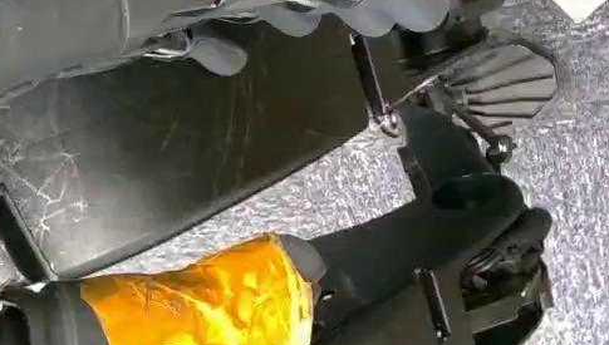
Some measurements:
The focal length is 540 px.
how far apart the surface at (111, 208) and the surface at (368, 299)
Measured in 3D, the distance from the surface at (111, 208) to the surface at (368, 299) is 4.6 in.
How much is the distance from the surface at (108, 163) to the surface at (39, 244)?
Between the surface at (108, 163) and the surface at (39, 244), the distance is 1.3 in.
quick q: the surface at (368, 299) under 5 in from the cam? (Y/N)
N.
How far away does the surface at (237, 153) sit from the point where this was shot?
As far as I can tell, the surface at (237, 153) is 7.2 in from the camera.
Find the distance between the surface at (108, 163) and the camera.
In this image, the depth of the surface at (108, 163) is roughly 6.4 in.
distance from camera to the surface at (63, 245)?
The distance between the lens and the surface at (63, 245) is 6.4 in.
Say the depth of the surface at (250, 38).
The range from the camera to the surface at (250, 38) is 7.1 in.
